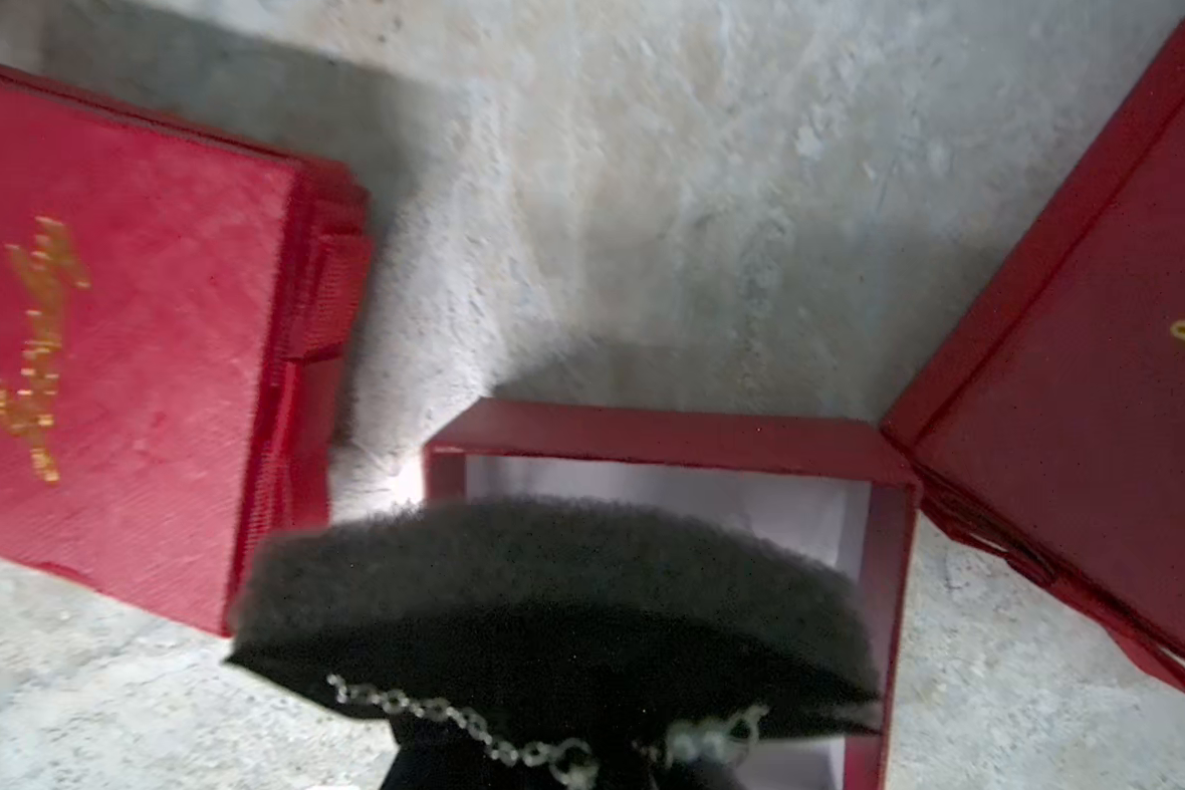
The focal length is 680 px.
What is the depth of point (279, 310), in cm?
11.6
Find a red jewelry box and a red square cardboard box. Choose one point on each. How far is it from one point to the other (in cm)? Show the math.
Red jewelry box: pixel (111, 269), depth ≈ 11.7 cm
Red square cardboard box: pixel (634, 458), depth ≈ 12.0 cm
Offset in the image plane ≈ 9.6 cm
Depth offset = 12.0 − 11.7 = 0.3 cm
Straight-line distance = √(offset in the image plane² + depth offset²) = √(9.6² + 0.3²) = 9.6 cm
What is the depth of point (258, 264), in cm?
11.4
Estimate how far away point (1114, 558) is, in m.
0.114
